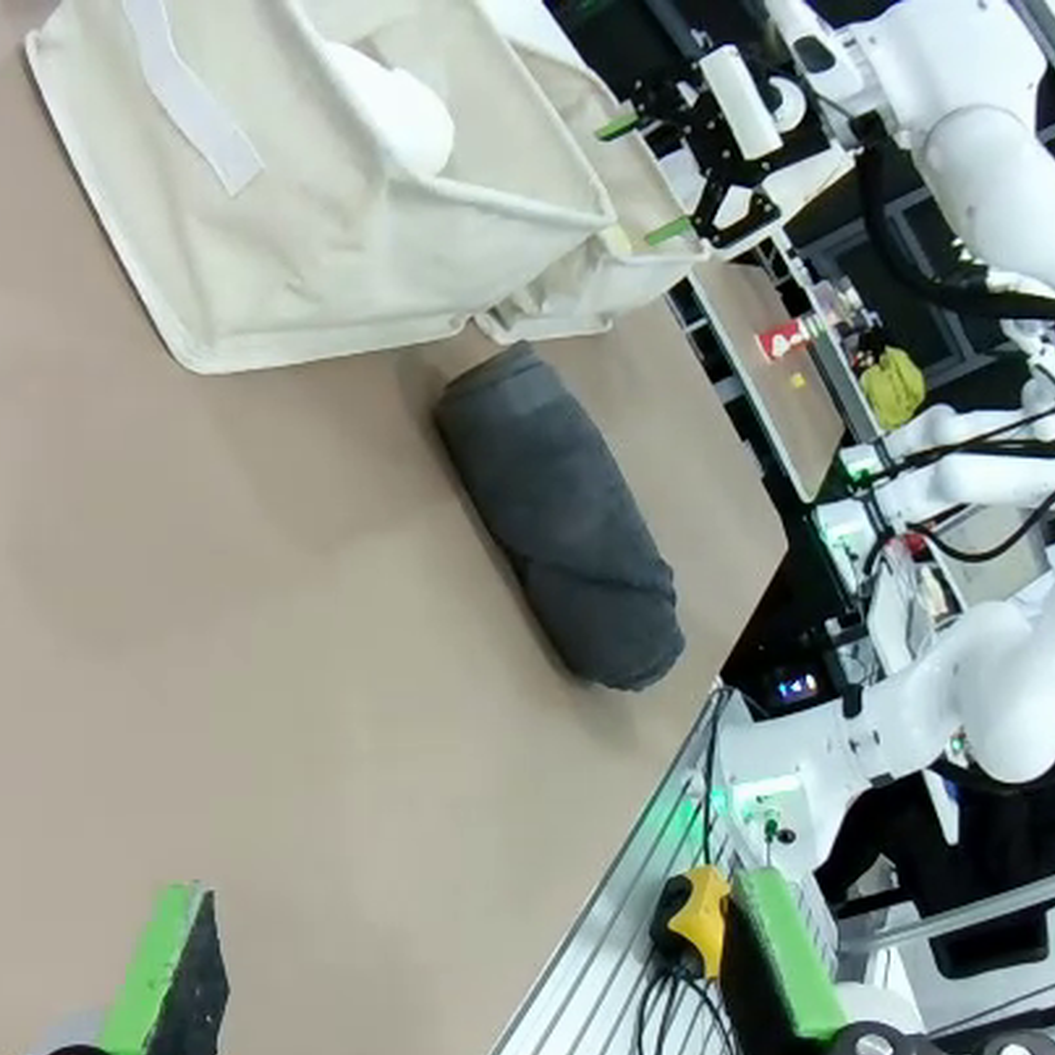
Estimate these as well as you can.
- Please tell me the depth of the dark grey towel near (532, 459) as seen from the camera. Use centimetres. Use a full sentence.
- Measured from the camera, the dark grey towel near (532, 459) is 51.3 centimeters away.
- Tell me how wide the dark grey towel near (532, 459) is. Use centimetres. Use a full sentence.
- A gripper closing on the dark grey towel near (532, 459) needs an opening of about 8.1 centimeters.
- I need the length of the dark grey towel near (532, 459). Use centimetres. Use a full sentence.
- The maximum extent of the dark grey towel near (532, 459) is roughly 20.6 centimeters.
